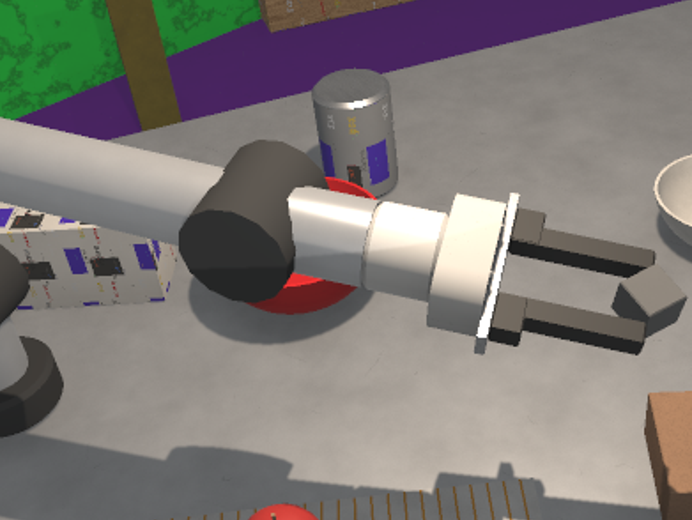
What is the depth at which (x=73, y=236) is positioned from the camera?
871mm

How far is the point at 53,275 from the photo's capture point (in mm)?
898

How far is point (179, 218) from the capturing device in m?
0.591

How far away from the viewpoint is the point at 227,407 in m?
0.799

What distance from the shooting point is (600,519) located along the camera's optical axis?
673mm

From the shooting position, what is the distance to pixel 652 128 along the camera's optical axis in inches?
41.17

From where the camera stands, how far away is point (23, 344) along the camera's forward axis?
2.737ft

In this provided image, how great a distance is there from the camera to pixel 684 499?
635mm

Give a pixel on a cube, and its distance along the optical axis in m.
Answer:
[650, 299], 0.548 m

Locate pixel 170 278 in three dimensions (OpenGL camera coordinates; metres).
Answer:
(-0.159, -0.017, -0.934)
